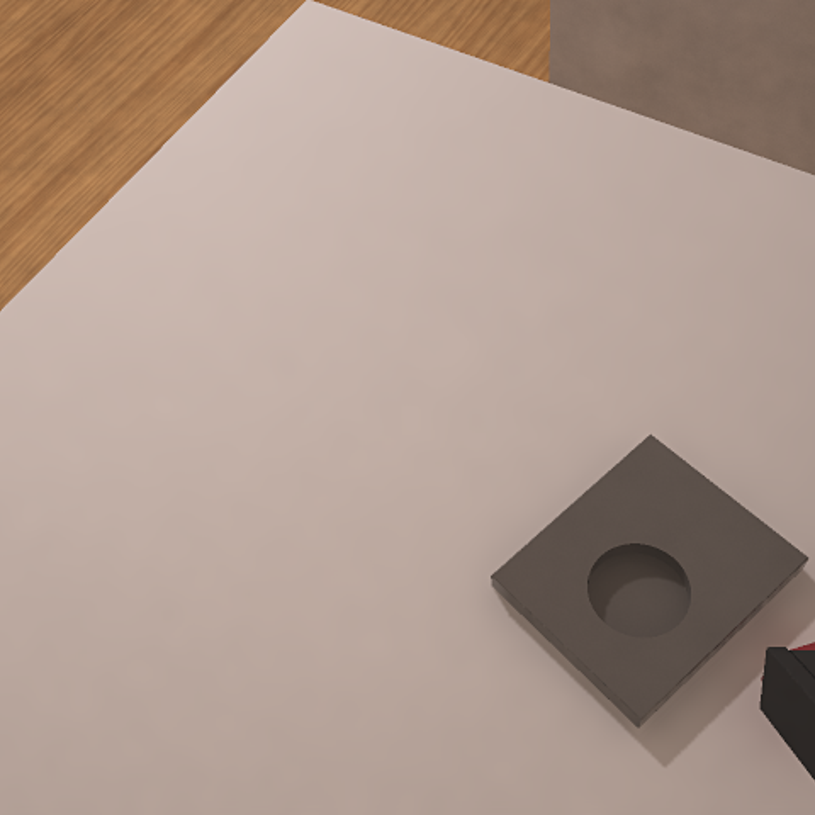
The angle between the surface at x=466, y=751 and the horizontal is 0 deg.
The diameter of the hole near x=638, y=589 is 3.7 centimetres.
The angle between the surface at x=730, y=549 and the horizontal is 0 deg.
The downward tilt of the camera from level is 58 deg.
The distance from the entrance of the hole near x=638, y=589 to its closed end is 0.9 centimetres.
